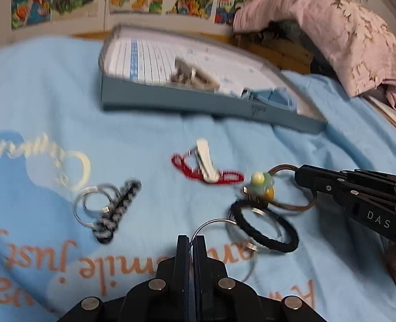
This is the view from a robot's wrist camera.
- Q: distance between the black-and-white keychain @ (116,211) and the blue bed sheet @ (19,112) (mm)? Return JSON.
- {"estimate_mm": 145}
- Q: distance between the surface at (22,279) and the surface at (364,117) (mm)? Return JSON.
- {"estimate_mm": 554}
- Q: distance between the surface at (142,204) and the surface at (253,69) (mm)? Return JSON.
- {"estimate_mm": 422}
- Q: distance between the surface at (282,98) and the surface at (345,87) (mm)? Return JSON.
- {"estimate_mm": 277}
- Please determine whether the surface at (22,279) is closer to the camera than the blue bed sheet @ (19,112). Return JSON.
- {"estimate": true}
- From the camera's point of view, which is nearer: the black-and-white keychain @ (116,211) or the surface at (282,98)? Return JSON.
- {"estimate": "black-and-white keychain @ (116,211)"}
